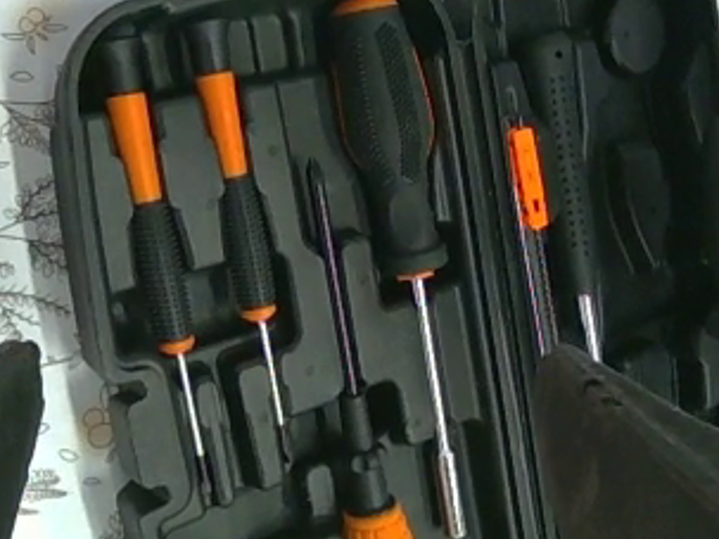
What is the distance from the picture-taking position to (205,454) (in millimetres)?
284

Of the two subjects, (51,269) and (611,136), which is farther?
(611,136)

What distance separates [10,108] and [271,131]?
0.079 metres

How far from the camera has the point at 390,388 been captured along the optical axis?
32.6 cm

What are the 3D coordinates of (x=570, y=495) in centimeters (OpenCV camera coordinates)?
(3.0, 3.2, 13.4)

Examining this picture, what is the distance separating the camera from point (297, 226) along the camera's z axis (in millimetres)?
298

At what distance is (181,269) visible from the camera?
27.5 cm

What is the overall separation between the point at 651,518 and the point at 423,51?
0.240 meters

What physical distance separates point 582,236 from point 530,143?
0.050 meters

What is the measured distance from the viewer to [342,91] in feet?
1.007

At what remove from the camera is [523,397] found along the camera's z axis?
1.156 feet

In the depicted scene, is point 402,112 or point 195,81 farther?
point 402,112

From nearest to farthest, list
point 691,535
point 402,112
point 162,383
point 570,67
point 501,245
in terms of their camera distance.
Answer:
point 691,535, point 162,383, point 402,112, point 501,245, point 570,67

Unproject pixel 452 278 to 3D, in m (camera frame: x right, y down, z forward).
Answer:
(0.033, 0.003, 0.338)

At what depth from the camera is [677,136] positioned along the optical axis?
0.413 m

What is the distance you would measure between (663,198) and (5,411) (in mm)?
334

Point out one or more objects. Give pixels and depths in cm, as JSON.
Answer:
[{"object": "screwdrivers", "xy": [390, 112], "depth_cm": 30.4}]

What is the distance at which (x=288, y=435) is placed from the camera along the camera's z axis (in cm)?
30.4
